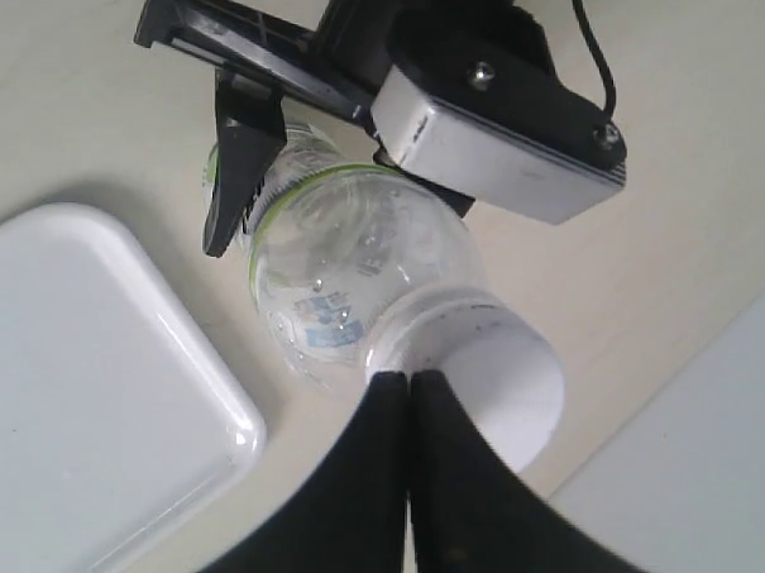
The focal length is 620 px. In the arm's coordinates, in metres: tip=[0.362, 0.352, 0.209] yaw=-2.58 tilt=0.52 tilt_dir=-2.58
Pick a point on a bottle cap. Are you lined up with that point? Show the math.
Bottle cap: at (487, 371)
Going straight down, the gripper lands at: (337, 341)
Gap right in the image: about 0.012 m
Gap up in the image: about 0.011 m, after correcting for the viewing angle (in raw pixels, the point is below the landing spot)
Image right, in the arm's axes = (cos(yaw), sin(yaw)) = (cos(-2.58), sin(-2.58)) = (-0.846, -0.533)
Image up, in the arm's axes = (-sin(yaw), cos(yaw)) = (0.533, -0.846)
Move = gap right * image right + gap up * image up = 0.012 * (-0.846, -0.533) + 0.011 * (0.533, -0.846) = (-0.004, -0.016) m
New position = tip + move = (0.362, 0.352) + (-0.004, -0.016) = (0.358, 0.336) m
Distance to move = sqrt((-0.004)^2 + (-0.016)^2) = 0.016 m
Lined up (within 0.02 m)? 0.016 < 0.02, so yes
